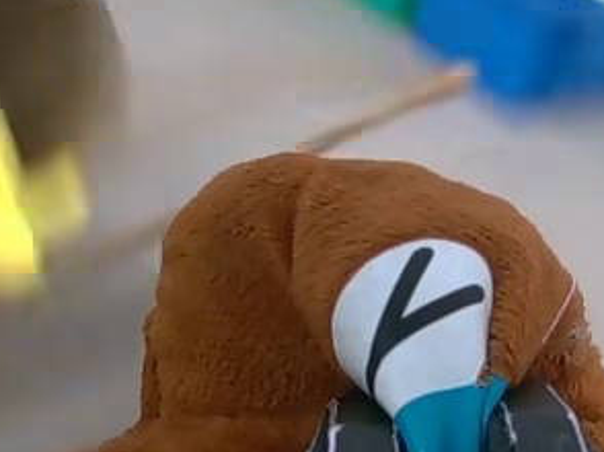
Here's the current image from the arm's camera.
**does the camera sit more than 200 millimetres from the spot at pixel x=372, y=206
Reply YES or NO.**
NO

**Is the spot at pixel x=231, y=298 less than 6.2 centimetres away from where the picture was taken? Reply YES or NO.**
NO

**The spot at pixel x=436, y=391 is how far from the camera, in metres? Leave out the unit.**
0.078

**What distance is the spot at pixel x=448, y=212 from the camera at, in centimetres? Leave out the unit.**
10.2

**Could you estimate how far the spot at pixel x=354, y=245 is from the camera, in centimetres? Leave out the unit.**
10.0

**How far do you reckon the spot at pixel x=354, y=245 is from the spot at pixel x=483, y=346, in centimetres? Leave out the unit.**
2.4

